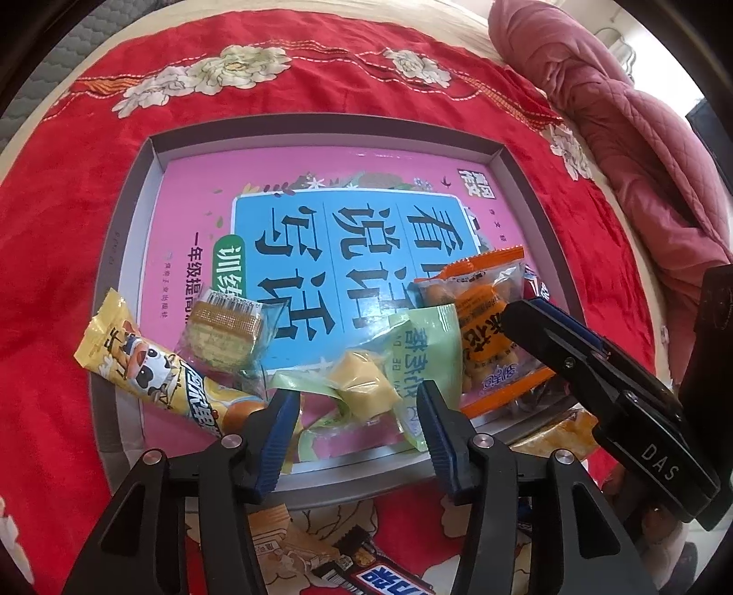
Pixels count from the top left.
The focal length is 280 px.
1. From the camera, how far is point (238, 338)? Reply in plain English.
Point (238, 338) appears at a camera distance of 11.5 centimeters.
2. distance from point (243, 385) to point (563, 178)? Reply in plain English.
Between point (243, 385) and point (563, 178), the distance is 41.3 centimeters.
3. What distance separates point (180, 275) from the camera? Reply in plain English.
The scene depth at point (180, 275) is 13.8 centimeters.
4. Check if point (243, 385) is closer to camera than point (563, 178). Yes or no?
yes
